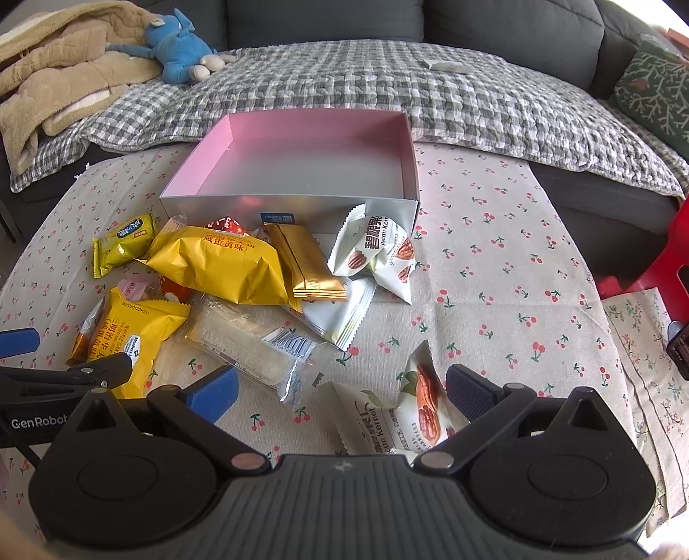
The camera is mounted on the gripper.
(1) Out of the pink box at pixel <293, 200> and the pecan packet at pixel <401, 420>, which is closer in? Answer in a sentence.
Solution: It's the pecan packet.
(2) What's the depth of pixel <393, 371> in this frame? Tell me briefly.
Solution: Maybe 22 centimetres.
(3) Give the range difference of pixel <218, 60> relative to pixel <300, 129>. Answer in a sentence.
Solution: Depth difference is 15 centimetres.
(4) Does the camera see pixel <121, 288> at a greater distance than pixel <321, 426>? Return a boolean.
Solution: True
(5) the depth at pixel <358, 206>? Tell me briefly.
Solution: About 26 centimetres from the camera.
(6) Estimate depth: pixel <217, 443>. Tell me briefly.
Solution: Looks like 6 centimetres.
